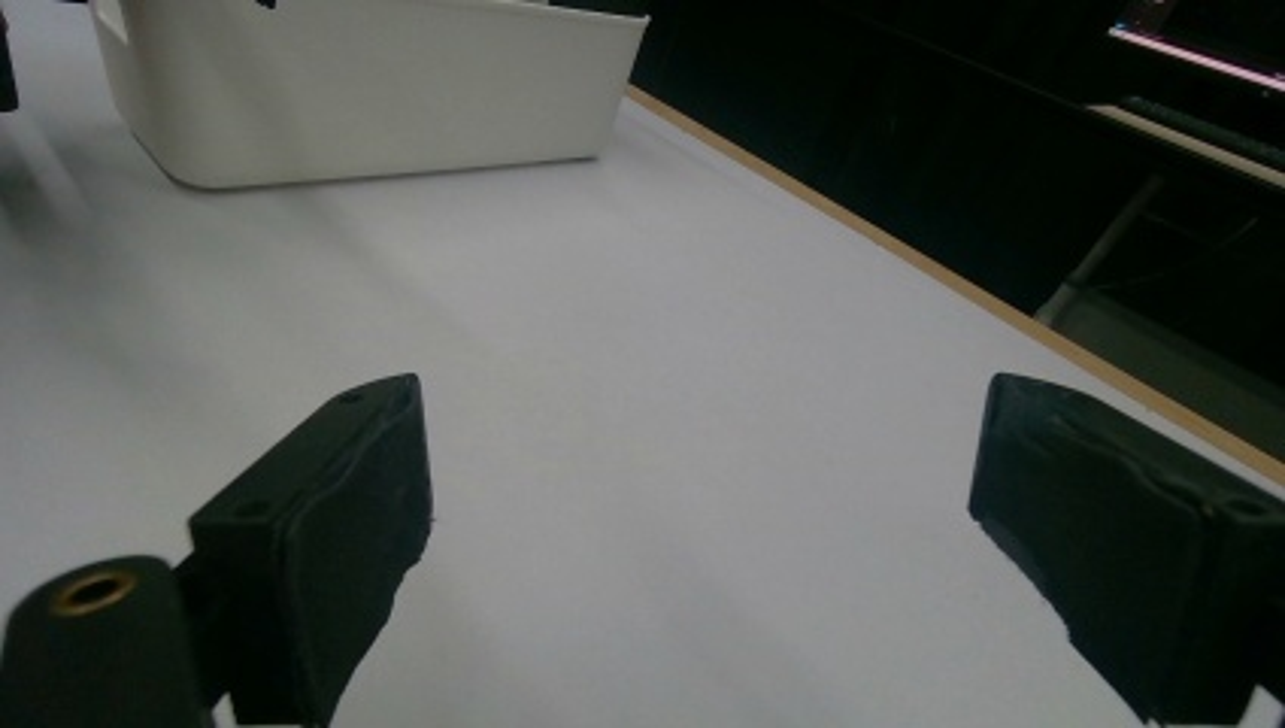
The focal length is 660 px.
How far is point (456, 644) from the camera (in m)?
0.17
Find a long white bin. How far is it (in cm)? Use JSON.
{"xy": [319, 89], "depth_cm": 29.2}
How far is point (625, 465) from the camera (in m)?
0.23
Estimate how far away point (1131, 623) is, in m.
0.07
